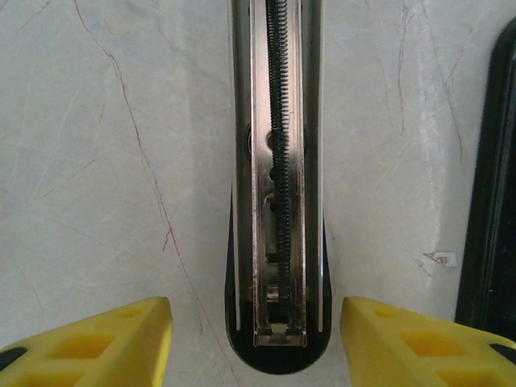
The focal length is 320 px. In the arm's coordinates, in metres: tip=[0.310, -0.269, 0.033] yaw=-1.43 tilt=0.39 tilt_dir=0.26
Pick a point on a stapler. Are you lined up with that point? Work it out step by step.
Stapler: at (278, 161)
Where the gripper would land: (256, 314)
Gap right in the image ≈ 0.006 m
Gap up in the image ≈ 0.044 m
Image right, in the arm's axes = (cos(yaw), sin(yaw)) = (cos(-1.43), sin(-1.43)) = (0.140, -0.990)
Image up, in the arm's axes = (-sin(yaw), cos(yaw)) = (0.990, 0.140)
Move = gap right * image right + gap up * image up = 0.006 * (0.140, -0.990) + 0.044 * (0.990, 0.140) = (0.044, 0.000) m
New position = tip + move = (0.310, -0.269) + (0.044, 0.000) = (0.354, -0.269) m
Length of the move = sqrt(0.044^2 + 0.000^2) = 0.044 m
Lined up (within 0.02 m)? 0.044 >= 0.02, so no
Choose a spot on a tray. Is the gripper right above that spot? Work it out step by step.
Tray: at (492, 202)
Where the gripper would land: (256, 314)
Gap right in the image ≈ 0.073 m
Gap up in the image ≈ 0.031 m
Image right, in the arm's axes = (cos(yaw), sin(yaw)) = (cos(-1.43), sin(-1.43)) = (0.140, -0.990)
Image up, in the arm's axes = (-sin(yaw), cos(yaw)) = (0.990, 0.140)
Move = gap right * image right + gap up * image up = 0.073 * (0.140, -0.990) + 0.031 * (0.990, 0.140) = (0.041, -0.068) m
New position = tip + move = (0.310, -0.269) + (0.041, -0.068) = (0.351, -0.337) m
Length of the move = sqrt(0.041^2 + (-0.068)^2) = 0.079 m
Lined up (within 0.02 m)? 0.079 >= 0.02, so no
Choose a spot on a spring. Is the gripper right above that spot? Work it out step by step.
Spring: at (280, 97)
Where the gripper would land: (256, 314)
Gap right in the image ≈ 0.007 m
Gap up in the image ≈ 0.060 m
Image right, in the arm's axes = (cos(yaw), sin(yaw)) = (cos(-1.43), sin(-1.43)) = (0.140, -0.990)
Image up, in the arm's axes = (-sin(yaw), cos(yaw)) = (0.990, 0.140)
Move = gap right * image right + gap up * image up = 0.007 * (0.140, -0.990) + 0.060 * (0.990, 0.140) = (0.060, 0.001) m
New position = tip + move = (0.310, -0.269) + (0.060, 0.001) = (0.370, -0.268) m
Length of the move = sqrt(0.060^2 + 0.001^2) = 0.060 m
Lined up (within 0.02 m)? 0.060 >= 0.02, so no
